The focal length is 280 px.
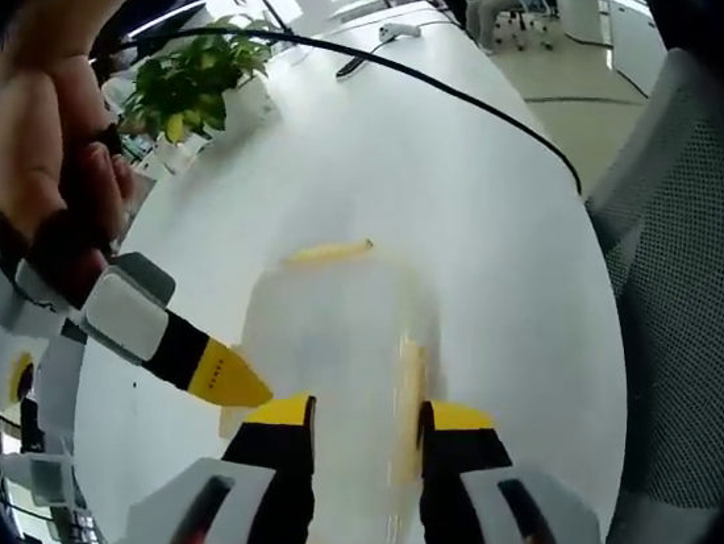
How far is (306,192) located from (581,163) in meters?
1.50

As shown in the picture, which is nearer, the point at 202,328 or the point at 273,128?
the point at 202,328

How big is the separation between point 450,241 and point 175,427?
1.226 feet

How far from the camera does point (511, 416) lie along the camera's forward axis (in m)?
0.14

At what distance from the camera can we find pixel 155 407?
27.7 cm

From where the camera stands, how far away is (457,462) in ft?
0.20

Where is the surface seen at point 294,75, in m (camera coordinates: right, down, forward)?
(-0.222, -0.627, 0.714)

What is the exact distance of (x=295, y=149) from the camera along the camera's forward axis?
407mm

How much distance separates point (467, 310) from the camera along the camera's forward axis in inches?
7.45

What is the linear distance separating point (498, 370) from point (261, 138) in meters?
0.57

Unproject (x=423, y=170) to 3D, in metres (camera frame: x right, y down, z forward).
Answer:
(0.063, -0.105, 0.272)

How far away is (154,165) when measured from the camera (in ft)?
7.50

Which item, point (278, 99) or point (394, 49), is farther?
point (278, 99)

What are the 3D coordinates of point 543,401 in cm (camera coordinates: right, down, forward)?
(11.6, 8.3, 13.8)

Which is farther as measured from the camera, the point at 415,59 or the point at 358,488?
the point at 415,59

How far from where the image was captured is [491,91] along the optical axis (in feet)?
0.99

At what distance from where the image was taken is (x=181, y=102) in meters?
0.40

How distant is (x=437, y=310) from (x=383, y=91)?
0.39m

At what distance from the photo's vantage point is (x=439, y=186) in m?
0.25

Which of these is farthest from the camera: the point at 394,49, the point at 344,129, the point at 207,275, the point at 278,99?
the point at 278,99

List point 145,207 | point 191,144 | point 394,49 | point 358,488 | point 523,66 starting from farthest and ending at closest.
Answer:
1. point 523,66
2. point 191,144
3. point 145,207
4. point 394,49
5. point 358,488

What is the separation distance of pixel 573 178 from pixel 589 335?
0.15m
